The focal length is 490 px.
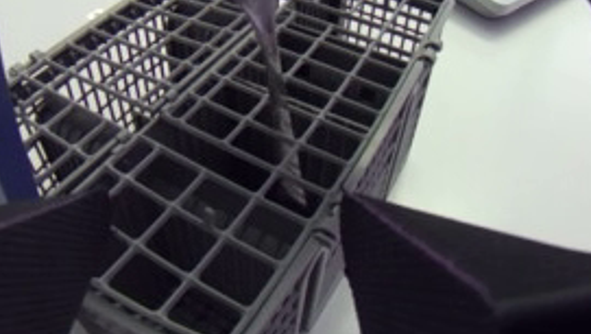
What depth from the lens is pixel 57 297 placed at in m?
0.081

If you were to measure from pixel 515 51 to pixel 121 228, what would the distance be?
0.396 m

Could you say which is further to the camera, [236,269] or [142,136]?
[142,136]

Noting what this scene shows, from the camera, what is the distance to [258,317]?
0.423 feet

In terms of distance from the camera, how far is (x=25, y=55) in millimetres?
388

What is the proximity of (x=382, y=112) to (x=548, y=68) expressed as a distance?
0.307 m

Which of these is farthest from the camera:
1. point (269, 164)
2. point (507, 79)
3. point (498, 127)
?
point (507, 79)

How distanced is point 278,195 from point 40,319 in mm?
98

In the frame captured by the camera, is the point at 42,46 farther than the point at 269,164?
Yes

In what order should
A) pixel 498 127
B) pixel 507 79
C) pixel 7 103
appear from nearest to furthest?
pixel 7 103 → pixel 498 127 → pixel 507 79

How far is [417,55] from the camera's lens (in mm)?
205

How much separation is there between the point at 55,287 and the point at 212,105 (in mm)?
110

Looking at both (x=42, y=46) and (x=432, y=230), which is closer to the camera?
(x=432, y=230)

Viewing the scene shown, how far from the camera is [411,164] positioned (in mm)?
327

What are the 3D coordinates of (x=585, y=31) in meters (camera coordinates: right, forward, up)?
(0.315, 0.451, 0.129)

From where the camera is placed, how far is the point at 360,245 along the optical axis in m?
0.099

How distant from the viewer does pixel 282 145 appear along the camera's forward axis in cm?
17.1

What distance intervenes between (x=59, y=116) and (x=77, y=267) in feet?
0.340

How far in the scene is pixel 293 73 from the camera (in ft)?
0.639

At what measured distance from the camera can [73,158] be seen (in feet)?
0.534

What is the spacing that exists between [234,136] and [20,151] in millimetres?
77

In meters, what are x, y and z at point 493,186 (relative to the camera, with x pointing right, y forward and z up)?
(0.133, 0.314, -0.017)

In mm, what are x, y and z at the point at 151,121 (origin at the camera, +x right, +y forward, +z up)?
(-52, 172, 16)
